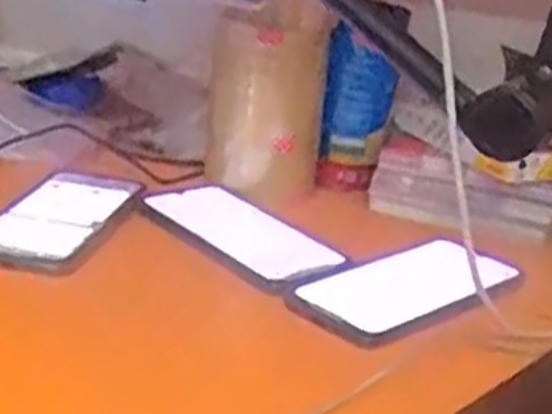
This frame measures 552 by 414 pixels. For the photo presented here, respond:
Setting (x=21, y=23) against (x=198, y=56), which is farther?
(x=21, y=23)

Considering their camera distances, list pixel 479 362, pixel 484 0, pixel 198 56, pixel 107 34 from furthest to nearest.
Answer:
pixel 107 34, pixel 198 56, pixel 484 0, pixel 479 362

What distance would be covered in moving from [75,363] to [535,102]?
0.402 metres

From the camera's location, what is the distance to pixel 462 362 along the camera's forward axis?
0.570 m

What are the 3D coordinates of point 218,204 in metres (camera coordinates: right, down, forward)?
(-0.048, -0.002, 0.823)

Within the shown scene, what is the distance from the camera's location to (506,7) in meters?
0.819

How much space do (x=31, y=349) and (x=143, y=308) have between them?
9.7 cm

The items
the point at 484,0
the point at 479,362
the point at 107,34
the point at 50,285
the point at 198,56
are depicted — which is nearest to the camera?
the point at 479,362

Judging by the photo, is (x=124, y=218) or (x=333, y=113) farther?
(x=333, y=113)

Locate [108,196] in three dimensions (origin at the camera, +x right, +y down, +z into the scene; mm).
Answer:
(-133, -8, 784)

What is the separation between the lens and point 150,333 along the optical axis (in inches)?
28.82

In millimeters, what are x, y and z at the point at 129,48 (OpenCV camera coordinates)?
(-148, -160, 1001)

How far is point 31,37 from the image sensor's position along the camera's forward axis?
116.7cm

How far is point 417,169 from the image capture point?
82.2cm

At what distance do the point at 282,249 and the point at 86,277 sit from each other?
198 millimetres

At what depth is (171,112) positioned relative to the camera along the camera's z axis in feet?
3.154

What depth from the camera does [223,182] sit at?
840 millimetres

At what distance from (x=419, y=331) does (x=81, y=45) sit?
672 mm

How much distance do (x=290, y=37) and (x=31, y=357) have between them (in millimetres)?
326

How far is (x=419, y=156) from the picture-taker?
32.28 inches

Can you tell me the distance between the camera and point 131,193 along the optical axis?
2.586ft

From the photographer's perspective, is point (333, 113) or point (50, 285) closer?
point (50, 285)

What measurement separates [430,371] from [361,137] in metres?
0.364
